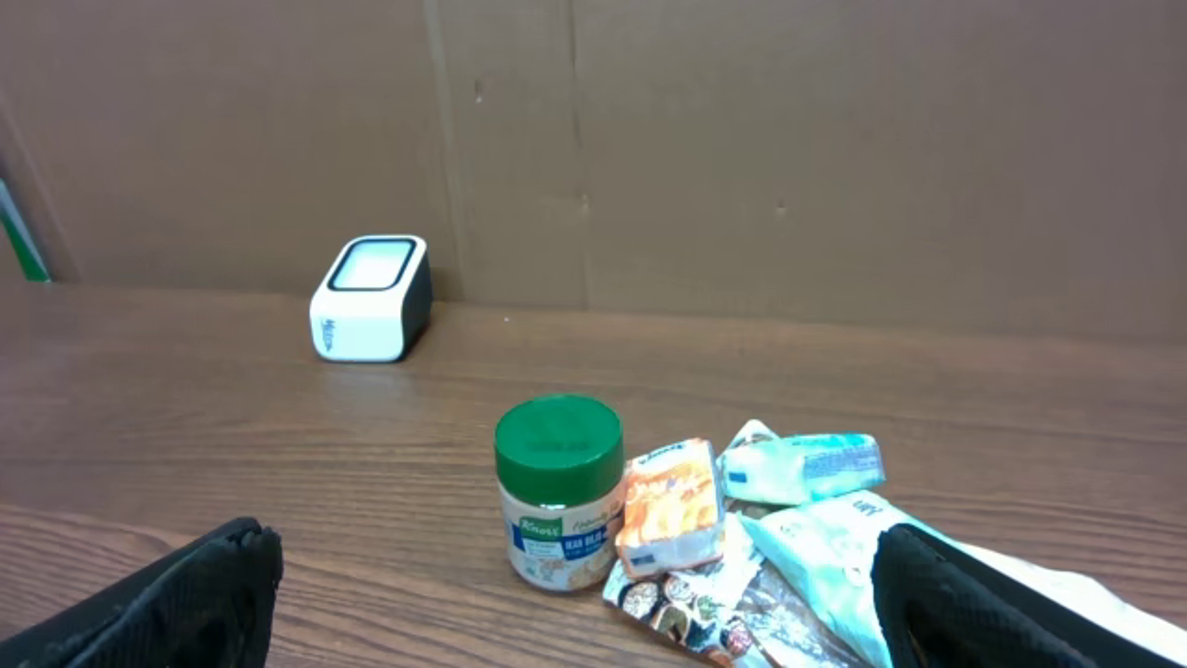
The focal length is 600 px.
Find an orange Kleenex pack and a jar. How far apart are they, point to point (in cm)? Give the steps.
Orange Kleenex pack: pixel (674, 520), depth ≈ 28.8 cm
Jar: pixel (559, 435), depth ≈ 29.9 cm
Difference in the image plane ≈ 6.8 cm
Depth difference = 29.9 - 28.8 = 1.1 cm
Straight-line distance = √(difference in the image plane² + depth difference²) = √(6.8² + 1.1²) = 6.9 cm
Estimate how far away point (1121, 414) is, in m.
0.432
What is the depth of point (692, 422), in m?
0.451
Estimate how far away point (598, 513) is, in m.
0.293
